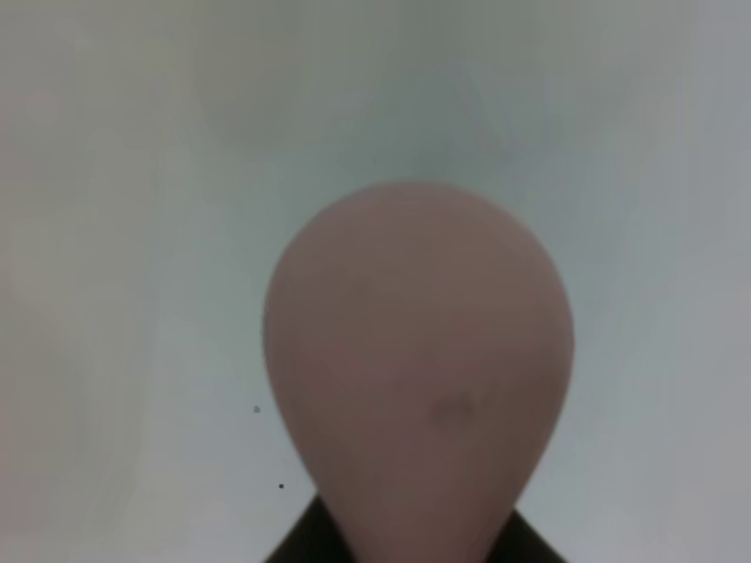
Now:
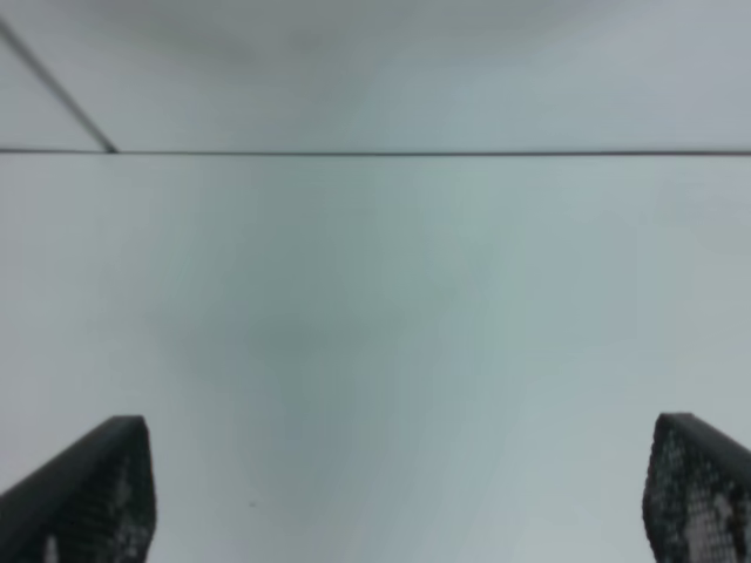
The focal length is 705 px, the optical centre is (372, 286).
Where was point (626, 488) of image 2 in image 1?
out of view
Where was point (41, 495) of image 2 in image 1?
on the gripper
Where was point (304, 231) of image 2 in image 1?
out of view
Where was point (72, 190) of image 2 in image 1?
out of view
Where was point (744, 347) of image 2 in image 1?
out of view
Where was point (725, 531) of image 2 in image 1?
on the gripper
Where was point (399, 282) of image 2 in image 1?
out of view
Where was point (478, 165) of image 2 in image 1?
out of view
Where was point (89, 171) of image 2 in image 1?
out of view
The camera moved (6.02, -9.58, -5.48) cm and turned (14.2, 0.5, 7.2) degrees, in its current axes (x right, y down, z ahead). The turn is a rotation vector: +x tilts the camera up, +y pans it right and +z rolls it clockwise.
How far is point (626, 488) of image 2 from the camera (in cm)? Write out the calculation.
Match in image 1: out of view, so can't triangulate
Depth by eye ≈ 33.2 cm
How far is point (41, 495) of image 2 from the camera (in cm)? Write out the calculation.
Match in image 1: it moves with the camera, so can't triangulate
Depth by eye ≈ 9.0 cm
